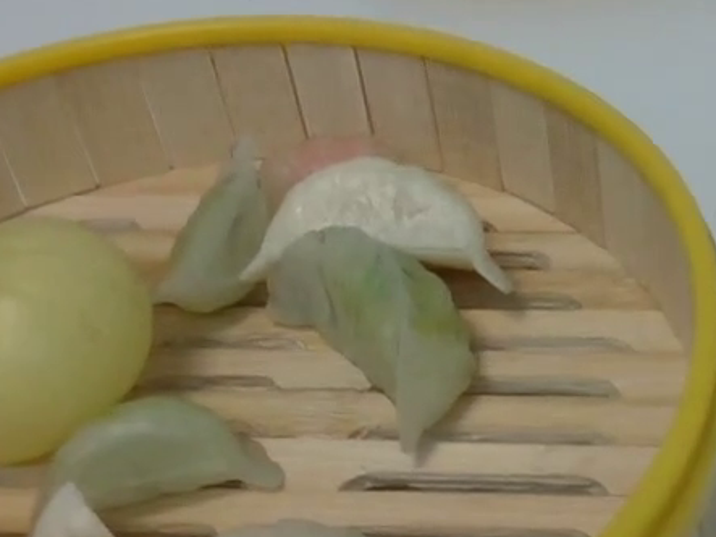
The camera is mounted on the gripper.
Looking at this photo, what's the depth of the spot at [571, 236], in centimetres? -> 33.3 cm
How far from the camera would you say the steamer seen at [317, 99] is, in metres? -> 0.361 m
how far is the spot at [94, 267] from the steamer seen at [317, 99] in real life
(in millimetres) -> 84 mm
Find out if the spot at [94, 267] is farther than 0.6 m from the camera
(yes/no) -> no
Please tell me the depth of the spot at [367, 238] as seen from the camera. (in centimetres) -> 29.9 cm
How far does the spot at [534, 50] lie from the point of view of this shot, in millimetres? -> 457 mm
